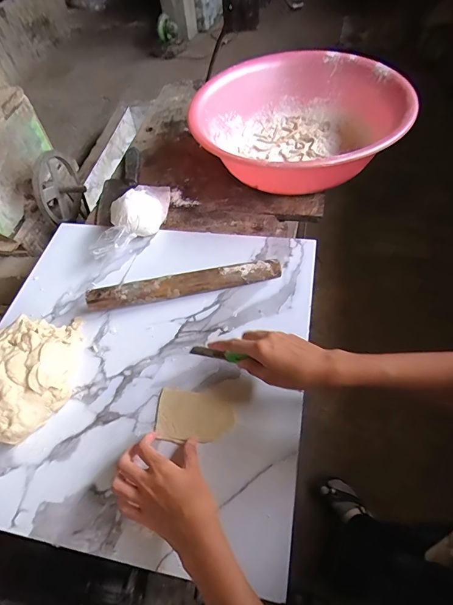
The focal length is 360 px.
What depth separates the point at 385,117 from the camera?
0.74m

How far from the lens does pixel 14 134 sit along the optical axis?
0.96m

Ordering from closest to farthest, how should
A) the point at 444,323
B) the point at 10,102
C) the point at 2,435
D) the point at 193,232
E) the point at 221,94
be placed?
the point at 2,435 < the point at 193,232 < the point at 221,94 < the point at 10,102 < the point at 444,323

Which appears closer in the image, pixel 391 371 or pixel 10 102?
pixel 391 371

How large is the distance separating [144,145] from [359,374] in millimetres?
755

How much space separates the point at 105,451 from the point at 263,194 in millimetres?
524

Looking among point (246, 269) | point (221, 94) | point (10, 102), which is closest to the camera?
point (246, 269)

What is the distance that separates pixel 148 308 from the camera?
22.97 inches

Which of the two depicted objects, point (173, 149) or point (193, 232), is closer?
point (193, 232)

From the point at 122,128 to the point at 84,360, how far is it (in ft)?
6.82

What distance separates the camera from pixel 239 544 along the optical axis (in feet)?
1.29

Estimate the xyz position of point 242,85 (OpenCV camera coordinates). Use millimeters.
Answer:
(34, -478, 796)

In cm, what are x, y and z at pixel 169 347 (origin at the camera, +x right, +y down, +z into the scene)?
(-8.4, 6.7, 53.5)

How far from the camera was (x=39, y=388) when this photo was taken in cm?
46.7

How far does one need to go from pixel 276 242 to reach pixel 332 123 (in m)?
0.40

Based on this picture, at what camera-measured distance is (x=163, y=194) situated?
727mm

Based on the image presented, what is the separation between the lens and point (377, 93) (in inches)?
29.28

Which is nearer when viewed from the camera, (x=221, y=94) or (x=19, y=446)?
(x=19, y=446)

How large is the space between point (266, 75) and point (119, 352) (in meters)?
0.66

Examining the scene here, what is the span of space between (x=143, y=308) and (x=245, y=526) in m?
0.34

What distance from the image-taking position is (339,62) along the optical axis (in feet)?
2.53

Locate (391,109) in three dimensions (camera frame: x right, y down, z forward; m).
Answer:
(0.324, -0.379, 0.712)

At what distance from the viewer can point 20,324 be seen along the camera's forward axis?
517 millimetres
